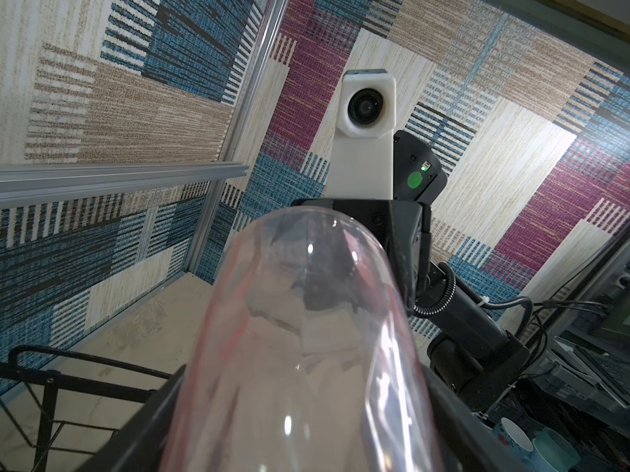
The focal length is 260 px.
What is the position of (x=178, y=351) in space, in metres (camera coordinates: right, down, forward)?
(-0.319, 0.251, 0.607)

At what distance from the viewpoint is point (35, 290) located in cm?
40.4

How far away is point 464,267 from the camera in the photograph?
763mm

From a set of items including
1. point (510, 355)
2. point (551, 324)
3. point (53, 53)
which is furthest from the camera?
point (551, 324)

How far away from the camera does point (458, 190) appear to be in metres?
0.71

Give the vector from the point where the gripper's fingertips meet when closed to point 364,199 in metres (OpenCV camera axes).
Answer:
(0.039, -0.072, 0.089)

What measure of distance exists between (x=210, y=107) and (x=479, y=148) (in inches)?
26.09

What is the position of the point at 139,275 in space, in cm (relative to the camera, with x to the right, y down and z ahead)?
(-44.8, 9.5, 65.6)

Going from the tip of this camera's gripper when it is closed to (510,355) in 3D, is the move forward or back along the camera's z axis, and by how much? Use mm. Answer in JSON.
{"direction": "forward", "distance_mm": 281}

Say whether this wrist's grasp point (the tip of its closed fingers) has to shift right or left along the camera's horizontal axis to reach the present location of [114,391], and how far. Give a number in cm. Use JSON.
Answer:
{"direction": "left", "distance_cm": 20.4}

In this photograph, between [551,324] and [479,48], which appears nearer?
[479,48]

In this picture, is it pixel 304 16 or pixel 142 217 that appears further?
pixel 304 16

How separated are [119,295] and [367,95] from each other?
70.8 cm

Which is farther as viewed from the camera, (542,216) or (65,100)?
(542,216)

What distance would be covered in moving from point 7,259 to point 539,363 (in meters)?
1.17

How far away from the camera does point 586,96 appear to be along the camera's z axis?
0.61 meters

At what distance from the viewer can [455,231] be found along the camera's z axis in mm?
737

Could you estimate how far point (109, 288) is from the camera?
57.2 cm

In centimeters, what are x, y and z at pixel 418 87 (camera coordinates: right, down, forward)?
(25.2, -34.2, 64.9)

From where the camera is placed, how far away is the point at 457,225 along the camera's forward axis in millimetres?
732

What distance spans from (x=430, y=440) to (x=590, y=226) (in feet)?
2.99

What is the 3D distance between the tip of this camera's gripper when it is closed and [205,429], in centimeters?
4.4

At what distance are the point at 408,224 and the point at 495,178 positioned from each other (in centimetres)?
67.7

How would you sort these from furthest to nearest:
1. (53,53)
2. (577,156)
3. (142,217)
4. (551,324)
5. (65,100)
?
(551,324) > (577,156) > (142,217) > (65,100) > (53,53)

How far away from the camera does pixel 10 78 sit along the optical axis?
25.2 cm

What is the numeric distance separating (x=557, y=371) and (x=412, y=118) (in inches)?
30.14

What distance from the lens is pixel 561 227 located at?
2.304 feet
